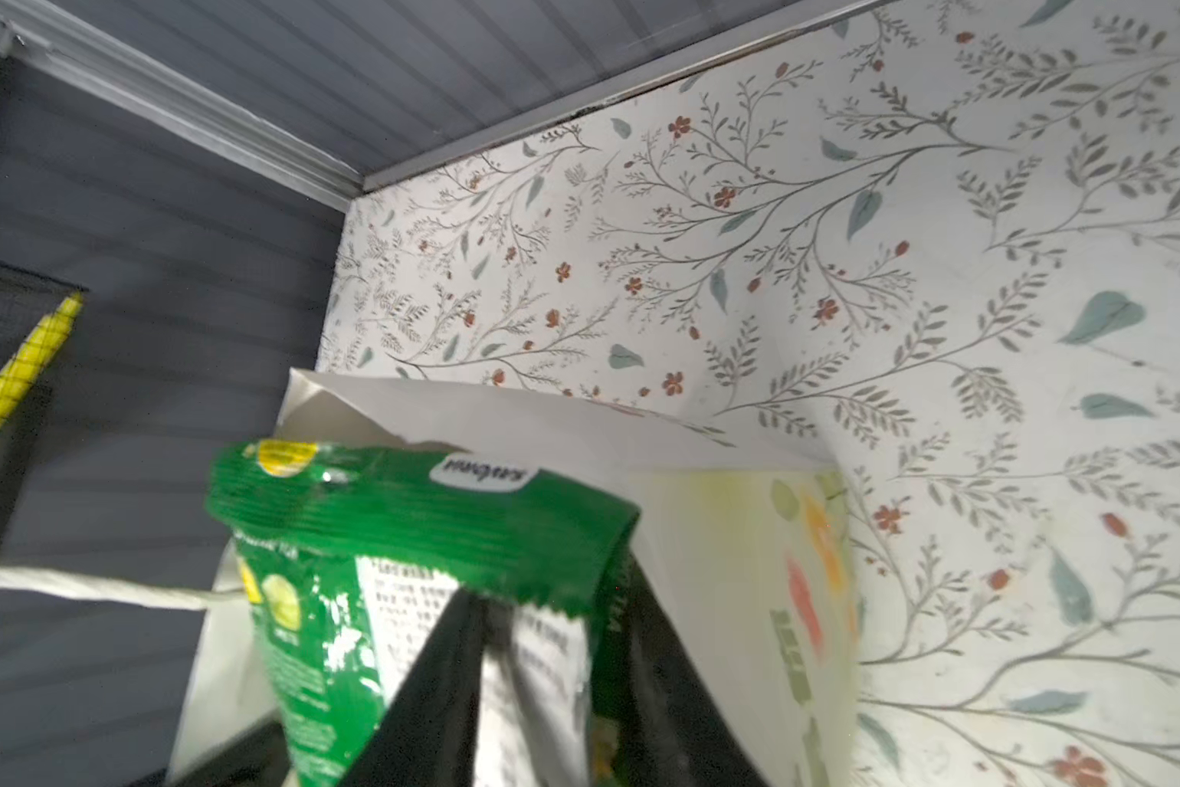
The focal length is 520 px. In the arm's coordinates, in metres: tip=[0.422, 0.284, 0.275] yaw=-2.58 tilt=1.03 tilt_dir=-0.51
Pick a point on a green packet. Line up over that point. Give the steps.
Green packet: pixel (362, 530)
Where the gripper would land: (547, 614)
Gap right in the picture ≈ -0.023 m
Gap up in the picture ≈ 0.014 m
Picture right, in the arm's axes = (cos(yaw), sin(yaw)) = (cos(-2.58), sin(-2.58)) = (-0.846, -0.533)
Picture up, in the arm's axes = (-sin(yaw), cos(yaw)) = (0.533, -0.846)
Move = gap right * picture right + gap up * picture up = -0.023 * (-0.846, -0.533) + 0.014 * (0.533, -0.846) = (0.027, 0.000) m
Goal = tip + move = (0.422, 0.284) + (0.027, 0.000) = (0.449, 0.284) m
Length of the move = sqrt(0.027^2 + 0.000^2) = 0.027 m
Lined up to begin with (within 0.02 m)? 0.027 >= 0.02, so no
